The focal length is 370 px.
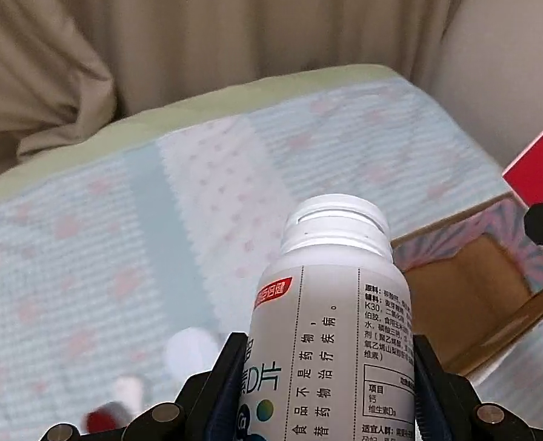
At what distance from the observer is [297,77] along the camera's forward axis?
0.80 m

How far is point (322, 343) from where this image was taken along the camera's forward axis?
3.11 inches

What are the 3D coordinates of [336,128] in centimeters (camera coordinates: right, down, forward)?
(11.7, -17.5, 67.4)

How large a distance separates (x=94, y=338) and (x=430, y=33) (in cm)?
97.9

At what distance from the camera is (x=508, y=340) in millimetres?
344

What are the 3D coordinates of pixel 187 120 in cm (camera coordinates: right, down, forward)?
(-16.4, -19.3, 68.4)

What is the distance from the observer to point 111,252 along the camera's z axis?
0.51 meters

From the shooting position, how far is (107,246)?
52.0 cm

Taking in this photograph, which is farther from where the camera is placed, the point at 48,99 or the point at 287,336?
the point at 48,99

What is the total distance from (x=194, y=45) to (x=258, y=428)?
80.1 centimetres

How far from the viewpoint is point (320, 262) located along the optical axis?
0.10m

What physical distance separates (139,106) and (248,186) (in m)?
0.37

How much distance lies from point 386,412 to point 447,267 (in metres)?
0.48

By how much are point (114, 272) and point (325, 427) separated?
1.602 ft

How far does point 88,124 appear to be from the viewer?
2.190 feet

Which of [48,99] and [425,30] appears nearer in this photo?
[48,99]

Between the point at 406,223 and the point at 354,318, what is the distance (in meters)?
0.50

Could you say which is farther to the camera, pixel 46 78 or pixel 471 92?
pixel 471 92

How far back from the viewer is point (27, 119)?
63.7 centimetres

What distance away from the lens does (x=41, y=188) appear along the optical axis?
0.59 meters

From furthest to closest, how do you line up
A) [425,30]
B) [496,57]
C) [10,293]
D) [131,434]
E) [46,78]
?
[425,30] → [496,57] → [46,78] → [10,293] → [131,434]

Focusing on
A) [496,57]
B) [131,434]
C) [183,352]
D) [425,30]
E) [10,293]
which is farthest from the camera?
[425,30]

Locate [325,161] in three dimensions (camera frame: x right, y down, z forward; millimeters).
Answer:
(91, -102, 623)
